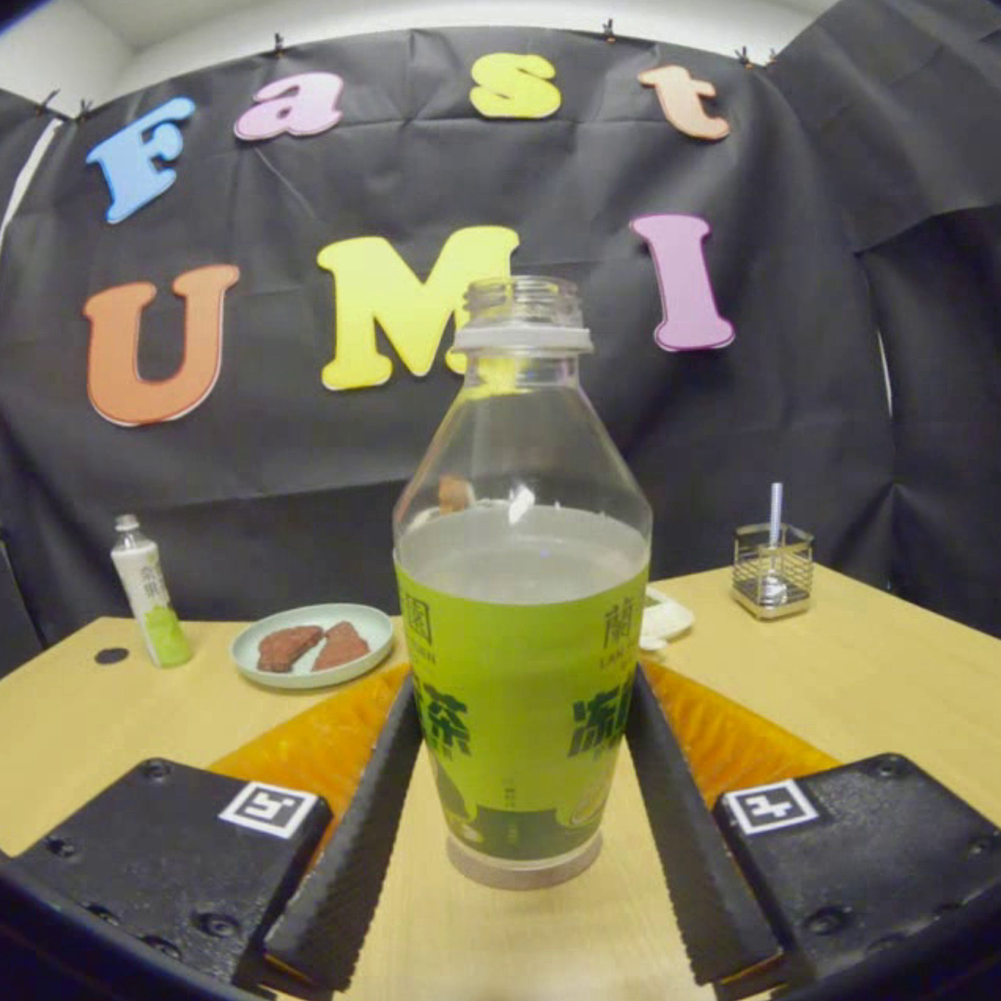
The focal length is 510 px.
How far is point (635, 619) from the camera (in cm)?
10.8
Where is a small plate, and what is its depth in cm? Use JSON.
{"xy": [321, 614], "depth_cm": 58.8}
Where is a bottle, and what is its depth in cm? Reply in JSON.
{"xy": [524, 520], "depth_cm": 10.0}
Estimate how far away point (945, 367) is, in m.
0.675
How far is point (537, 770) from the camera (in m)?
0.103
